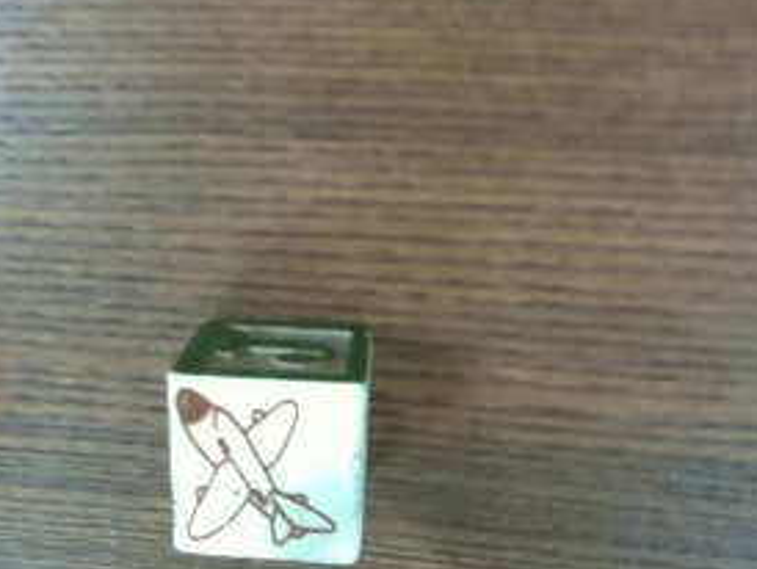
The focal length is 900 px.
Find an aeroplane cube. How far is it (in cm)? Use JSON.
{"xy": [272, 377], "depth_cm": 13.2}
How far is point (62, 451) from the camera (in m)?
0.174
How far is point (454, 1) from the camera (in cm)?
14.1
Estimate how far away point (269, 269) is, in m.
0.157
